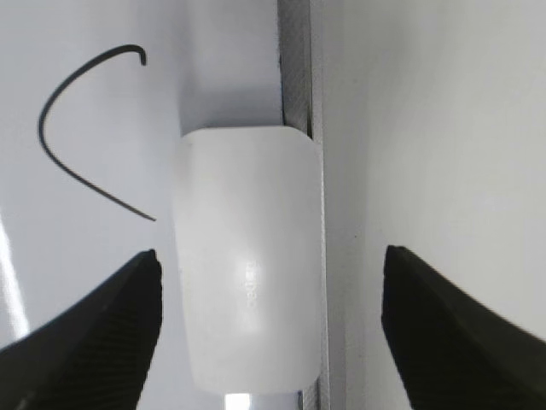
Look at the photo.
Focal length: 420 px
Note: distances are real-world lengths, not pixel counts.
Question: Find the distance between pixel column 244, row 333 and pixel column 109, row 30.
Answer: 15.2 cm

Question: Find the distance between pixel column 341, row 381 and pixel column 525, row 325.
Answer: 10.9 cm

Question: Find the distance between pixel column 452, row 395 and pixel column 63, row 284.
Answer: 20.3 cm

